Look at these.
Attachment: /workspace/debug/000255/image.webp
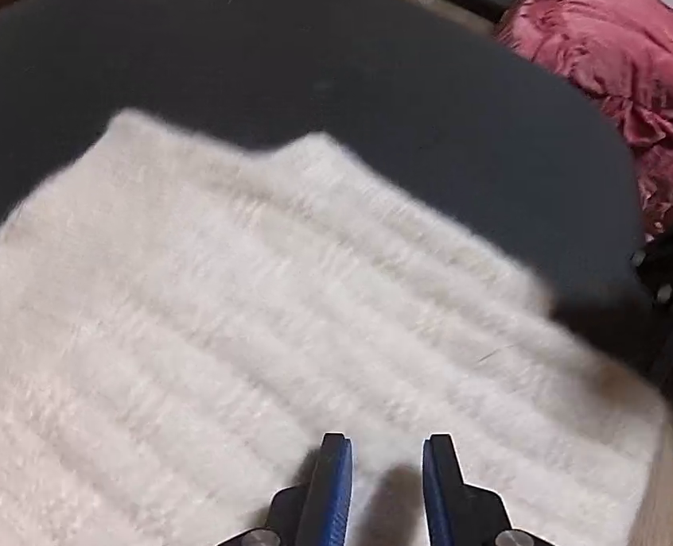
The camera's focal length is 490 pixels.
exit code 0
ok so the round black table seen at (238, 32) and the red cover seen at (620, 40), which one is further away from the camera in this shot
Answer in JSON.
{"result": "red cover"}
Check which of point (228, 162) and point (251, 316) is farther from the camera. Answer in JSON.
{"result": "point (228, 162)"}
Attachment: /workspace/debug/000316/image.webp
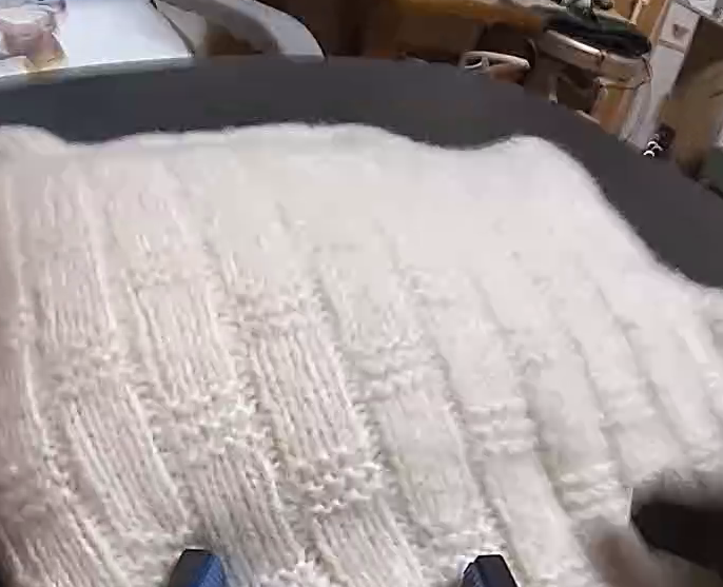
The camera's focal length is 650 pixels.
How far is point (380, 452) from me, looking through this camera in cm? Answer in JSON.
{"result_cm": 13.3}
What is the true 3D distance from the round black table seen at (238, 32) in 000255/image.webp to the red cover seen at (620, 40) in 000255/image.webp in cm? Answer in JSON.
{"result_cm": 68.9}
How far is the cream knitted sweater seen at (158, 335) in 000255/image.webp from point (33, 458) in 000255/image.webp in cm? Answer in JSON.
{"result_cm": 5.7}
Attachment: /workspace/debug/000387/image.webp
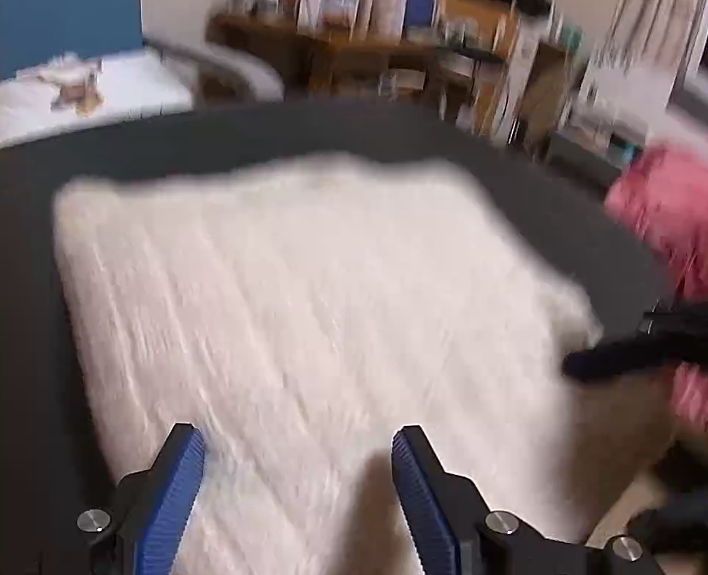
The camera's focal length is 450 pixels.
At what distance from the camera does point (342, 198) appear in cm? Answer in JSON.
{"result_cm": 23.9}
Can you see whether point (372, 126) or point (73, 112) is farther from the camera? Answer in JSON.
{"result": "point (73, 112)"}
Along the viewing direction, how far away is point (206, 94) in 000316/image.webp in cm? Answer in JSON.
{"result_cm": 44.3}
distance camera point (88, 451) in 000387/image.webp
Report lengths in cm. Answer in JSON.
{"result_cm": 15.6}
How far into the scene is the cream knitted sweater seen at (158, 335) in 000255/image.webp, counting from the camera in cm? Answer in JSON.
{"result_cm": 14.8}
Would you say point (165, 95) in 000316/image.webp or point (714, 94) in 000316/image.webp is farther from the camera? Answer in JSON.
{"result": "point (714, 94) in 000316/image.webp"}
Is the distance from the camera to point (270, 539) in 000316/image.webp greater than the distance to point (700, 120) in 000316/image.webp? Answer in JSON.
{"result": false}
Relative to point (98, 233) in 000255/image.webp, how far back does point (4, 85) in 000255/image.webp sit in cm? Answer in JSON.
{"result_cm": 8.0}
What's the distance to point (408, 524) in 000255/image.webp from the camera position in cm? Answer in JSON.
{"result_cm": 12.7}
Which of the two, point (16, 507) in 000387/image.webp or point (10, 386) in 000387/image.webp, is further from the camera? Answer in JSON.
{"result": "point (10, 386) in 000387/image.webp"}
